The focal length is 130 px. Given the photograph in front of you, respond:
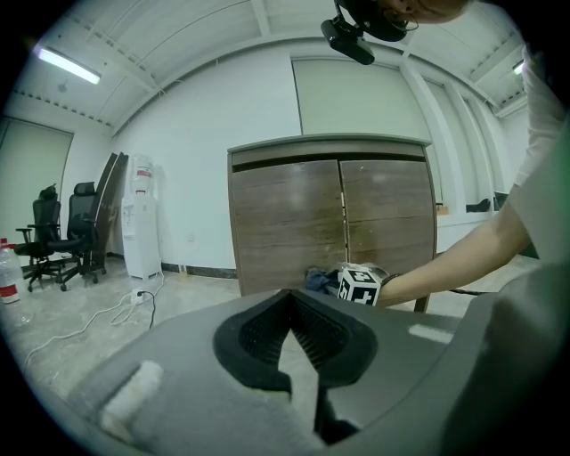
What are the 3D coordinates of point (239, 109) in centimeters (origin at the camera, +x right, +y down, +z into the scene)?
(-41.9, -105.1, 97.1)

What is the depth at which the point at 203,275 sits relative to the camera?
1082 millimetres

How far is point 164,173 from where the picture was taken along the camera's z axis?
3.651 ft

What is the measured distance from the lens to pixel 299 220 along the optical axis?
16.34 inches

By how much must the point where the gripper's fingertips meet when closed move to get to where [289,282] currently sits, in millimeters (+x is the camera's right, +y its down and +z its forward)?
(6, 147, 321)

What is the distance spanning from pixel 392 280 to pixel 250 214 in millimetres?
435

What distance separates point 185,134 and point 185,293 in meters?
1.511

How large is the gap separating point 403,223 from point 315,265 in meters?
0.325

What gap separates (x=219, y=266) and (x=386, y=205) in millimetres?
1196

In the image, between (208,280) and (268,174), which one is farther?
(208,280)

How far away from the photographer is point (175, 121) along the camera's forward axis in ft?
3.542

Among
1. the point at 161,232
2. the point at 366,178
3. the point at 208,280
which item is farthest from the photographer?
the point at 161,232

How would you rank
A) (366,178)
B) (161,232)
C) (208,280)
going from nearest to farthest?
(366,178), (208,280), (161,232)

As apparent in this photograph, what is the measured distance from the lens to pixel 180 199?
3.559 ft

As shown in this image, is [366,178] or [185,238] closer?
[366,178]

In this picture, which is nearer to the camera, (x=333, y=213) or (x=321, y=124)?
(x=333, y=213)

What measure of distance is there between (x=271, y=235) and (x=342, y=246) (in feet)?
0.753

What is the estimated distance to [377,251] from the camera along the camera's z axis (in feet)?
1.245

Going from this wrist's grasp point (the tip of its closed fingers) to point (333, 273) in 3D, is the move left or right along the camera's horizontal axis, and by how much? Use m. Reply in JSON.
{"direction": "right", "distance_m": 0.140}

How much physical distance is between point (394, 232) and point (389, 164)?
0.732 ft

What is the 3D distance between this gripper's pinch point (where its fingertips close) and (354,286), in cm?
18.8

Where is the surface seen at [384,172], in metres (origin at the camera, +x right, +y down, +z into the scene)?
(0.320, -0.166, 0.359)

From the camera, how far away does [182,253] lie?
1107 mm

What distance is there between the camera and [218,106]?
3.274 ft

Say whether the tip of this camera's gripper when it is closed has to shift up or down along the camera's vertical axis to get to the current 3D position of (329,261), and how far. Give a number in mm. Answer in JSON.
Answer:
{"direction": "down", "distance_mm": 68}

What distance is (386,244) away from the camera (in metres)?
0.372

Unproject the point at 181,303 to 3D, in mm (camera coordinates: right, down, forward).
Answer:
(-658, 507, 652)
